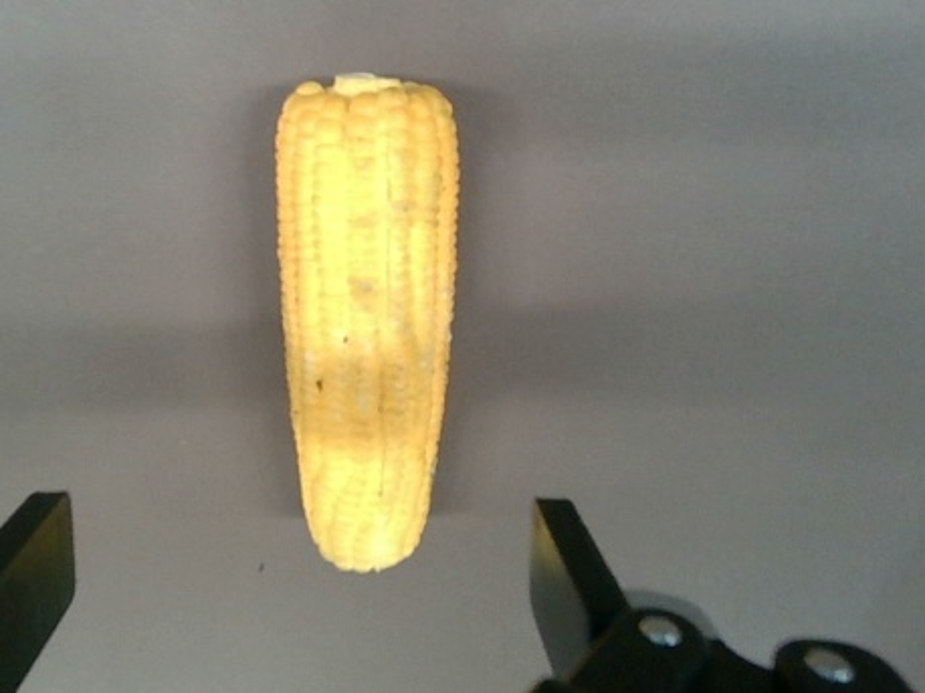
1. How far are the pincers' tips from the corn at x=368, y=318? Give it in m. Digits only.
0.061
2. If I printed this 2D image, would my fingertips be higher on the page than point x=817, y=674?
yes
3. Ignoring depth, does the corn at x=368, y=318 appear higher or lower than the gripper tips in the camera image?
higher
